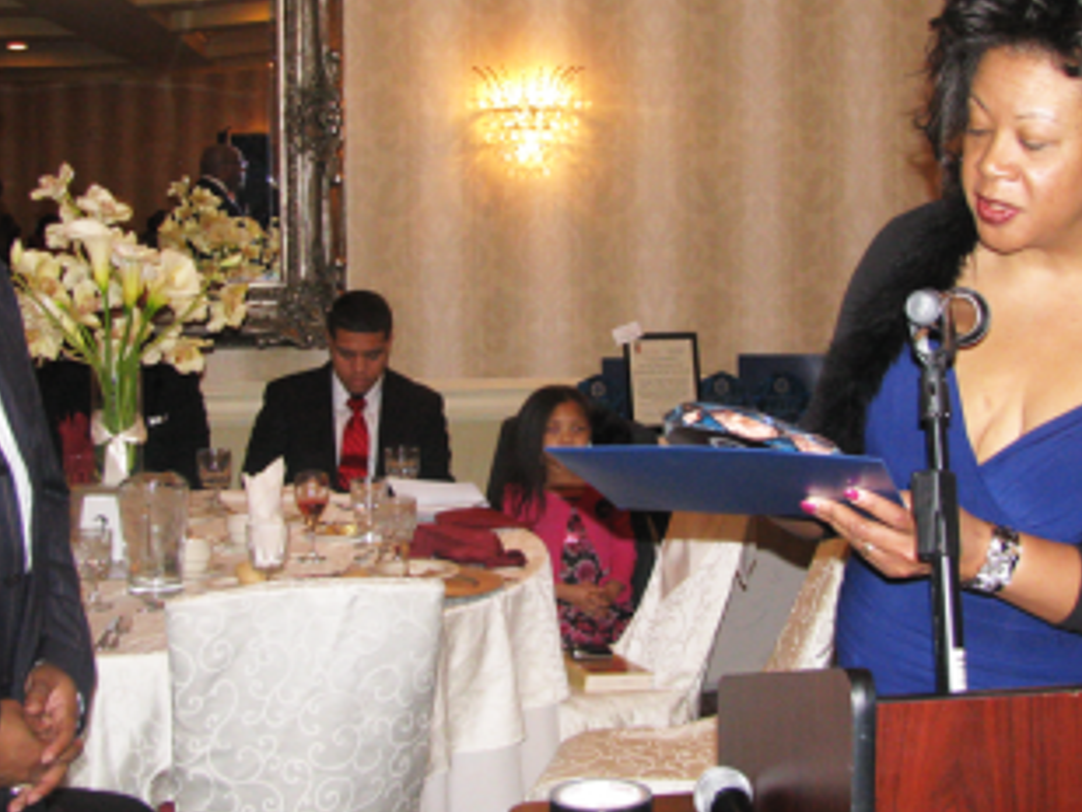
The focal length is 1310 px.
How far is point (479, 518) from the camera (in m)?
3.426
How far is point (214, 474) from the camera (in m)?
3.602
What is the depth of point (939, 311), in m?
1.171
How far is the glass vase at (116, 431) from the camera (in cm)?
309.0
